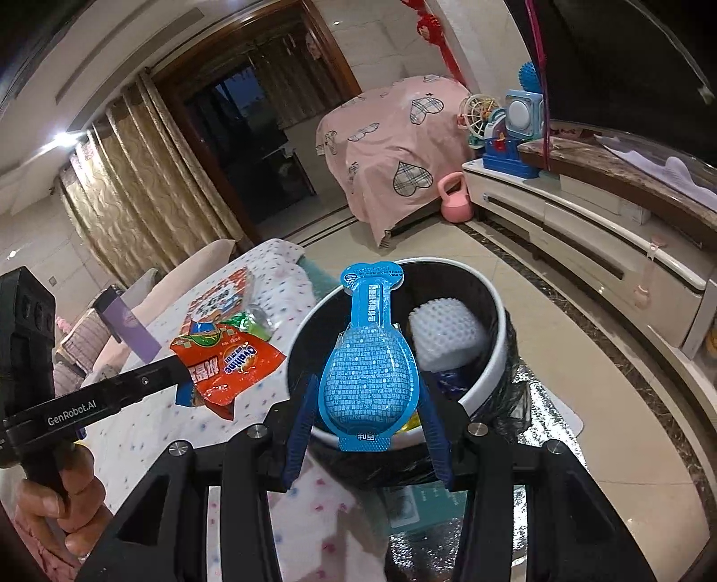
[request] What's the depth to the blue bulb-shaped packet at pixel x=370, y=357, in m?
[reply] 0.116m
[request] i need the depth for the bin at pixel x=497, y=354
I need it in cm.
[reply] 16.0cm
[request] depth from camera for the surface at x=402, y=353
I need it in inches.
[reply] 4.7in
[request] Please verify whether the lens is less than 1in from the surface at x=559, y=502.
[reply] no
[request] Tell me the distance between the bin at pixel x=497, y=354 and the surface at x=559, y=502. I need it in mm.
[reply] 124mm
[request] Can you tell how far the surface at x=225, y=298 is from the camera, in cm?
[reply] 44.6cm
